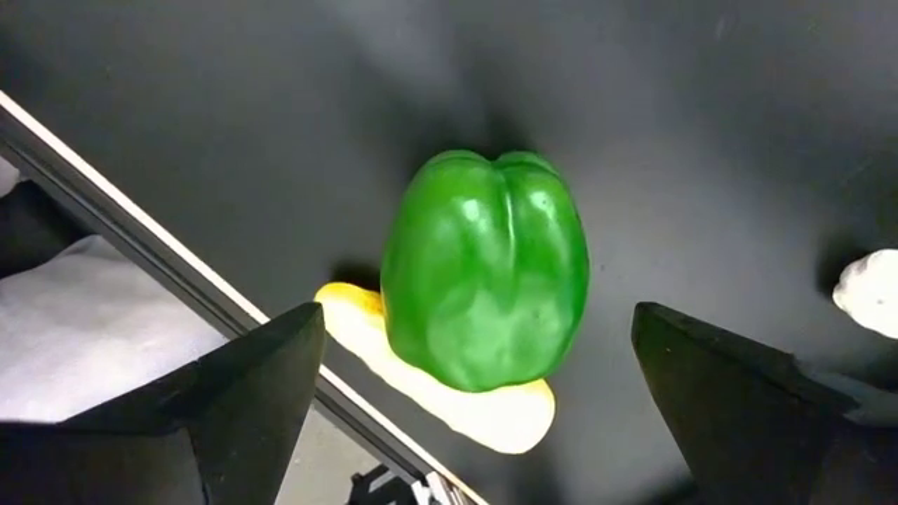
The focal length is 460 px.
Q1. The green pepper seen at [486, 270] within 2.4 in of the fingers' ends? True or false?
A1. True

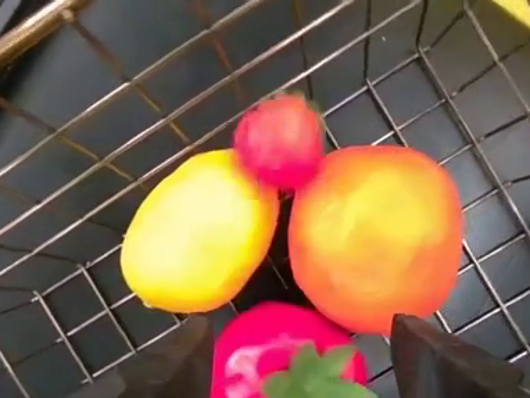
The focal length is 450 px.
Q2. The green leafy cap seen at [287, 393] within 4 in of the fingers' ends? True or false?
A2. True

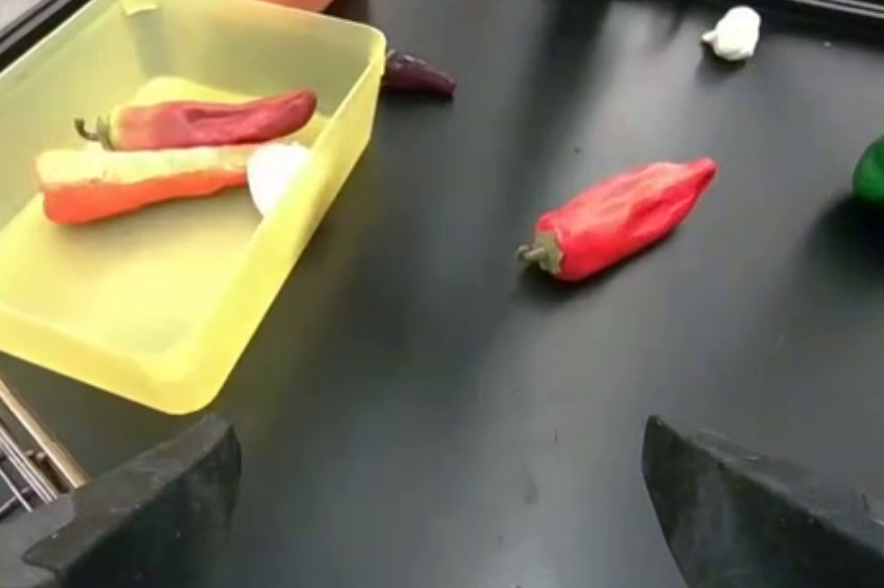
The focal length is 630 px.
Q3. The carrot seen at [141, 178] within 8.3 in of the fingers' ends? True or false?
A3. False

